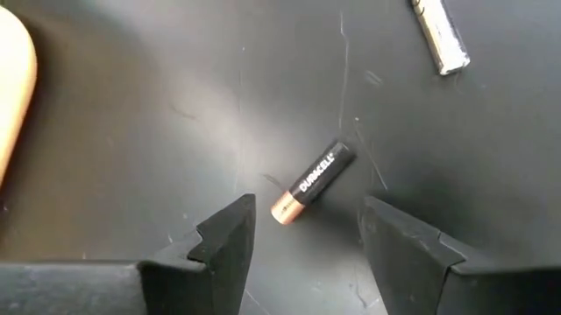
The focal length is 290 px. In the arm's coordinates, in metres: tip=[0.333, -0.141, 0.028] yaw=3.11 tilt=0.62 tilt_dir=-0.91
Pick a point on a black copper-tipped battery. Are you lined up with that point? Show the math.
Black copper-tipped battery: at (313, 182)
Where the gripper would land if it went straight down: (334, 206)
Error right in the image ≈ -0.006 m
Error up in the image ≈ 0.011 m
Image right, in the arm's axes = (cos(yaw), sin(yaw)) = (cos(3.11), sin(3.11)) = (-1.000, 0.032)
Image up, in the arm's axes = (-sin(yaw), cos(yaw)) = (-0.032, -1.000)
Move = error right × image right + error up × image up = -0.006 × (-1.000, 0.032) + 0.011 × (-0.032, -1.000) = (0.006, -0.011) m
Target = tip + move = (0.333, -0.141) + (0.006, -0.011) = (0.339, -0.152) m
Length of the move = √(0.006² + (-0.011)²) = 0.013 m
Lined up (within 0.02 m)? 0.013 < 0.02, so yes
